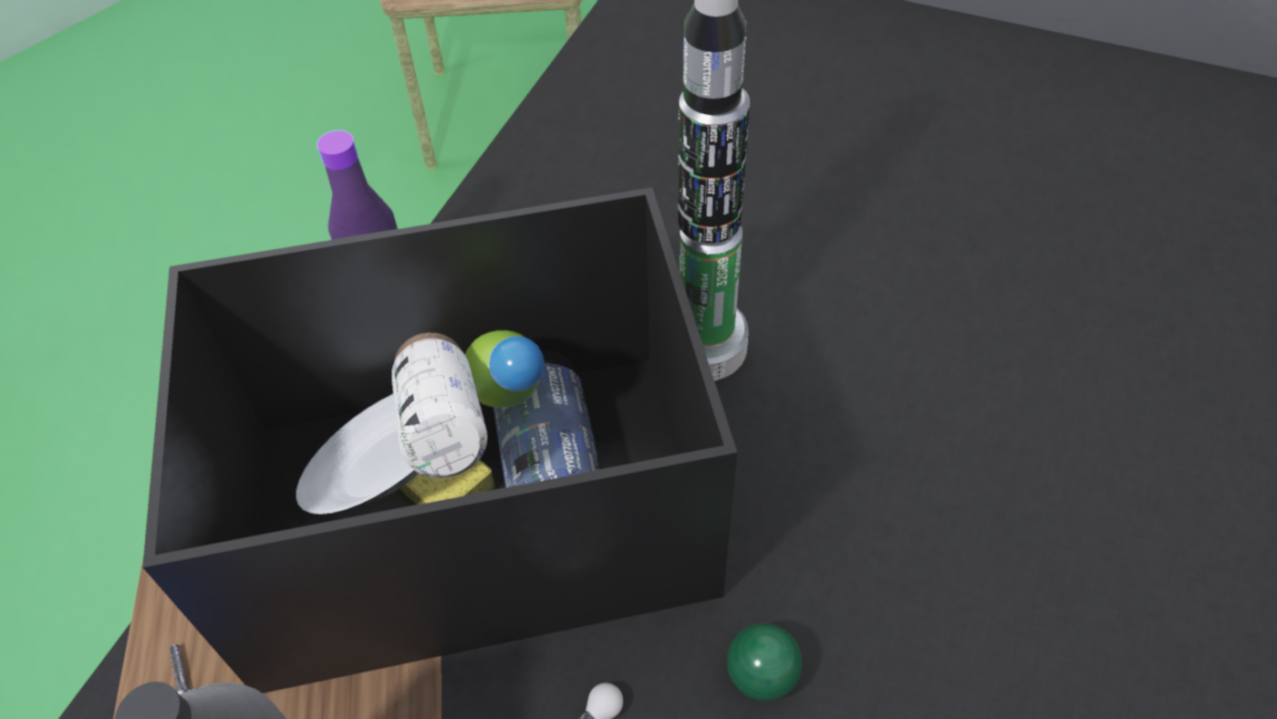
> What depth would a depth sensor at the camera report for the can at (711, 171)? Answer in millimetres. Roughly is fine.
~806 mm
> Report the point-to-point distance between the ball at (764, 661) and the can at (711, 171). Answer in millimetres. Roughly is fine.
~371 mm
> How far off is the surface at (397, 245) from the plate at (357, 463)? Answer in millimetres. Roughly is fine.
~201 mm
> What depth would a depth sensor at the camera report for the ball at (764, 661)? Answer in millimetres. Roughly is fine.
~770 mm
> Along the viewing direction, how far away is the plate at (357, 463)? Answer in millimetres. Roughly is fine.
~899 mm
